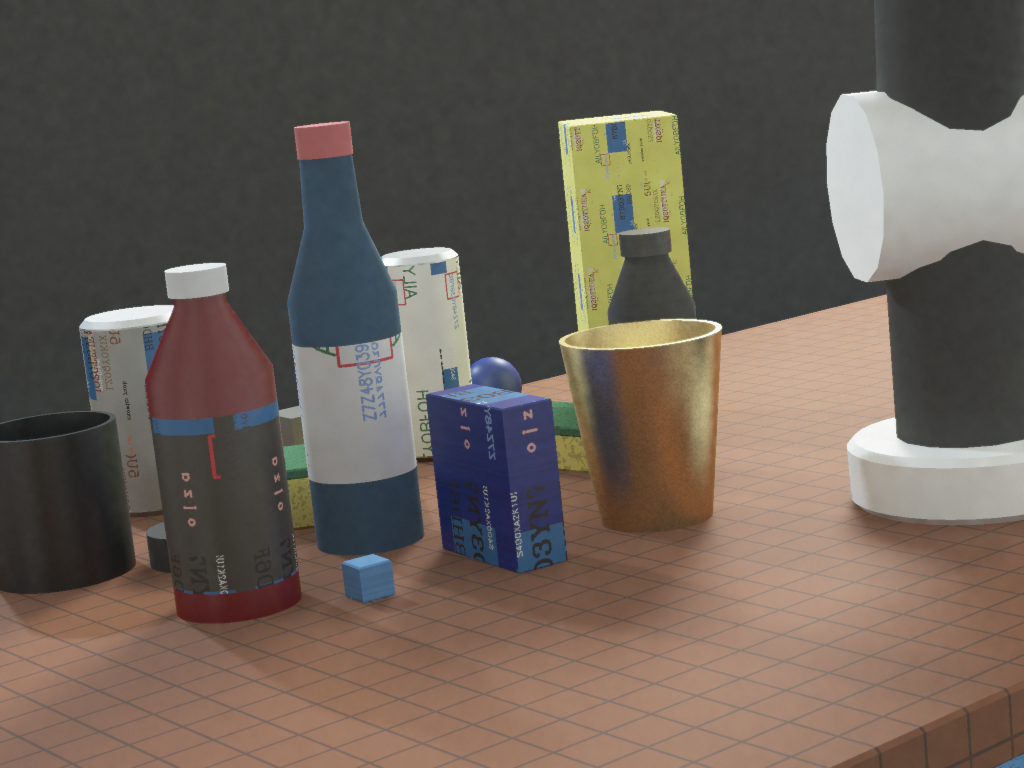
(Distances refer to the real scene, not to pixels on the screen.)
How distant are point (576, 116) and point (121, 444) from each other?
0.862 meters

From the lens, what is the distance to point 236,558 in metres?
0.976

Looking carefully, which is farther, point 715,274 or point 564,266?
point 715,274

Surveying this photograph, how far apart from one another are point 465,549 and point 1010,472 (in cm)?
28.4

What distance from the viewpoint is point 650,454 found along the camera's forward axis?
41.50 inches

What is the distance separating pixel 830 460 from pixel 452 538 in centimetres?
25.5

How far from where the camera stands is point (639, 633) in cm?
89.9

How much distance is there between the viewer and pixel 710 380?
106.1 centimetres

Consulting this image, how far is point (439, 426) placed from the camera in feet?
3.462

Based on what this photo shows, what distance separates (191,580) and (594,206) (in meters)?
0.420

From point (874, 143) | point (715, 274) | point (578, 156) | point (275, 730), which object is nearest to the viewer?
point (275, 730)

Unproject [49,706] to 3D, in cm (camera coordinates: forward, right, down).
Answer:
(88.2, -20.4, 14.2)

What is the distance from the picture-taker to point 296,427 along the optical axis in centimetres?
130.7

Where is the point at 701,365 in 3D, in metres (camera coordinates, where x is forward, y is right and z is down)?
(1.052, 0.100, -0.010)

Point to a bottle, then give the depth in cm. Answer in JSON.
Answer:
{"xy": [349, 363], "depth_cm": 106.4}

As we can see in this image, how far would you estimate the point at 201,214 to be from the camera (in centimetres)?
171.2

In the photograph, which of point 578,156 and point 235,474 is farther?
point 578,156

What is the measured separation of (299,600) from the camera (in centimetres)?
100.7
